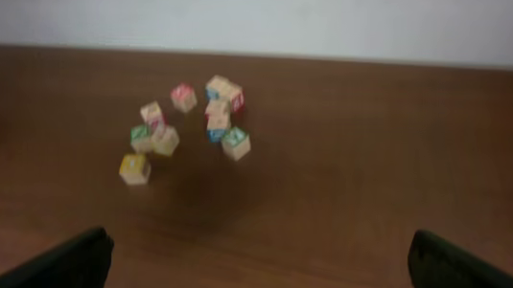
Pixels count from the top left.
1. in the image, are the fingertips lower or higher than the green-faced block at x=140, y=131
lower
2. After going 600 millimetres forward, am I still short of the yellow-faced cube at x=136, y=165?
no
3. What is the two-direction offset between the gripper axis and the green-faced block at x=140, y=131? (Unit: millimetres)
left by 186 millimetres and down by 132 millimetres
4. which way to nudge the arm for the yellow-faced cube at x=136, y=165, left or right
left
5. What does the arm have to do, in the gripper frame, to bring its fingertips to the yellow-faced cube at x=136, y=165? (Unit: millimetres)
left by 174 millimetres, down by 157 millimetres and forward by 307 millimetres
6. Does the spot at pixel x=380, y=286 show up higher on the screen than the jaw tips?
no
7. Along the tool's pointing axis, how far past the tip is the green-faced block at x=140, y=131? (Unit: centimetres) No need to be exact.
37 centimetres
